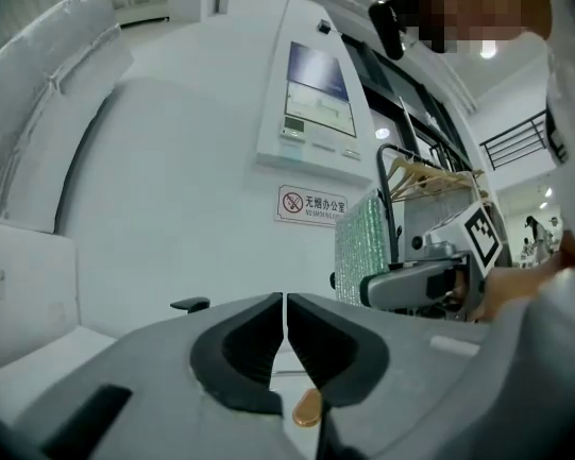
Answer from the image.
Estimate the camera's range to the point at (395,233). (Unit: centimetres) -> The camera is 52.5 centimetres from the point at (395,233).
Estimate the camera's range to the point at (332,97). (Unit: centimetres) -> The camera is 55.0 centimetres from the point at (332,97).
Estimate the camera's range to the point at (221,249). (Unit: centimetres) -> The camera is 40.0 centimetres from the point at (221,249).
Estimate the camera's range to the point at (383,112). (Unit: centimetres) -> The camera is 134.8 centimetres from the point at (383,112).
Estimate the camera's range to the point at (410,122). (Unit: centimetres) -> The camera is 125.8 centimetres from the point at (410,122).
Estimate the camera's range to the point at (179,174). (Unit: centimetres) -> The camera is 38.6 centimetres from the point at (179,174).
